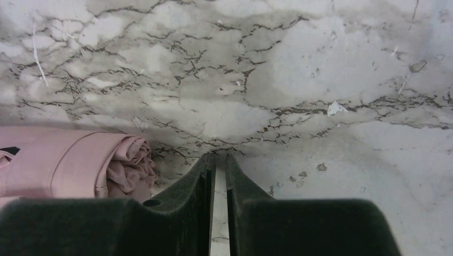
How far is it from the fingertips to the pink fabric at pixel (71, 164) (inches)? No need to be exact. Say it as you would aloud.
three inches

